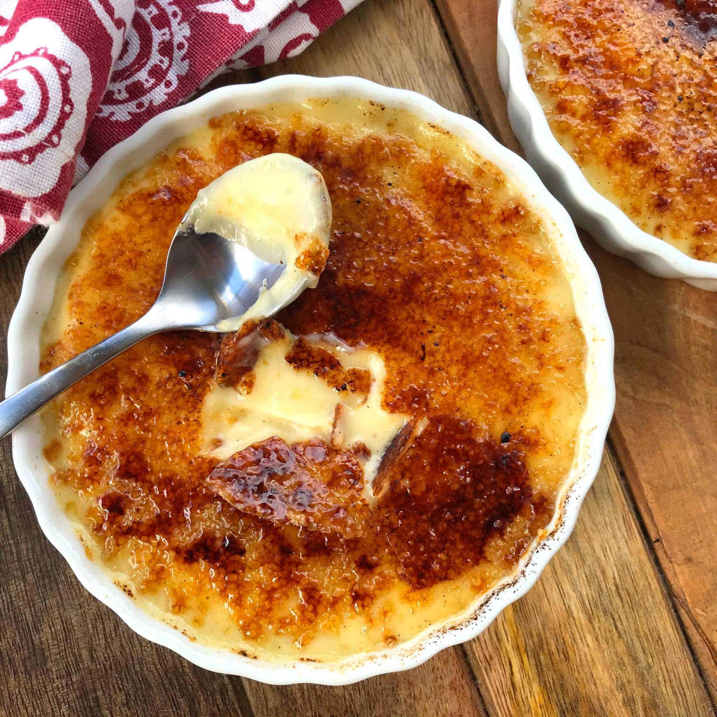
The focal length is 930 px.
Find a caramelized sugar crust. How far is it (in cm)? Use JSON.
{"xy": [374, 293], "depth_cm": 18.2}
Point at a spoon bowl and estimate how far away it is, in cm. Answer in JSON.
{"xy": [211, 280], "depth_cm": 18.1}
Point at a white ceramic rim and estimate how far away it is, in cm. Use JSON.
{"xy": [44, 294], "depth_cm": 18.2}
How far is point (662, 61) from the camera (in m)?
0.188
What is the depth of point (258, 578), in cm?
17.9
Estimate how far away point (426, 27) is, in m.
0.199
